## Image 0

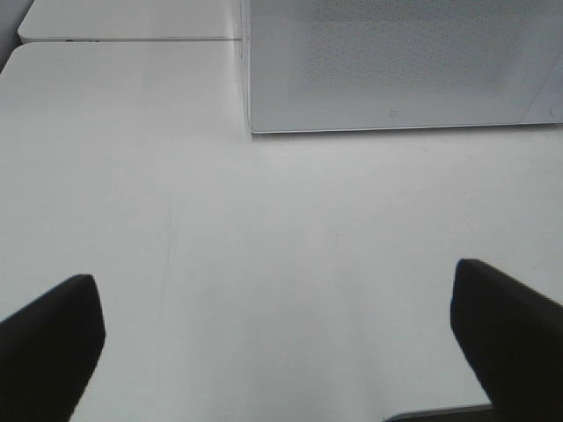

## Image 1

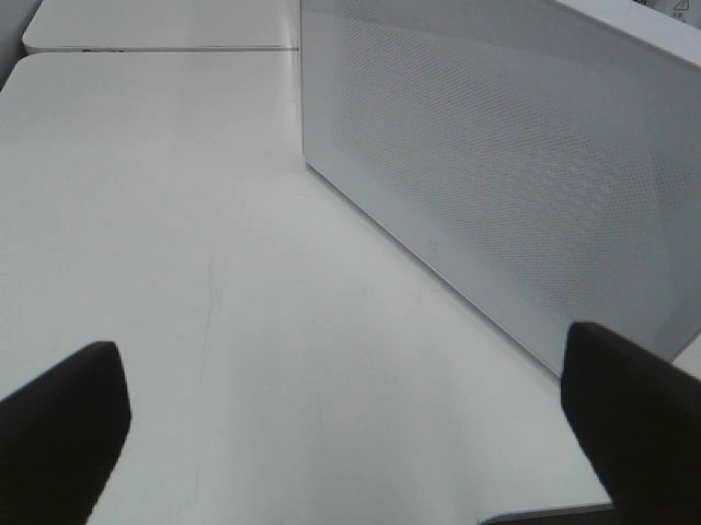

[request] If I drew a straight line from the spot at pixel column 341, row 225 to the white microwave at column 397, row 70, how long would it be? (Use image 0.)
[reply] ~19 cm
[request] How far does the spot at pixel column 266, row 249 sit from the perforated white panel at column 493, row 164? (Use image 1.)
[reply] It comes to 22 cm.
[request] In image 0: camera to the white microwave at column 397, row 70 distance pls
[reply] Its depth is about 49 cm.
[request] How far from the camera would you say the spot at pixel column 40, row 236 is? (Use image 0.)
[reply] Roughly 44 cm from the viewpoint.
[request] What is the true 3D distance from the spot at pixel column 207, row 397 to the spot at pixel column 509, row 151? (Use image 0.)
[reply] About 45 cm, straight-line.
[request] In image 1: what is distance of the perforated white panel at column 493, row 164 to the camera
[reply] Depth: 35 cm.
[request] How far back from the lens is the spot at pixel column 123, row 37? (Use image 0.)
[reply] About 72 cm from the camera.
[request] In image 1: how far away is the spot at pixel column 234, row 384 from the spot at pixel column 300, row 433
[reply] 6 cm
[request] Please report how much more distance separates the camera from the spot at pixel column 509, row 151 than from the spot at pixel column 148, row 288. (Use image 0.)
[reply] Close to 14 cm.
